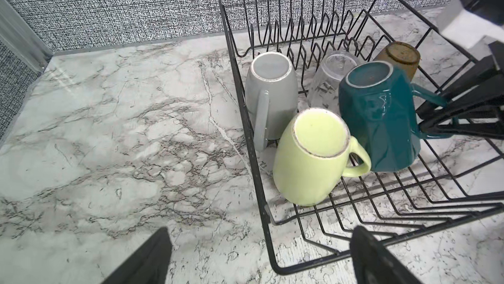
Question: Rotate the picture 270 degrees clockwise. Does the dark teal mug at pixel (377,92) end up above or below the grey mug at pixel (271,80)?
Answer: above

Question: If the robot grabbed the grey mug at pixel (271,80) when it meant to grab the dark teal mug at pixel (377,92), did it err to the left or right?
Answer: left

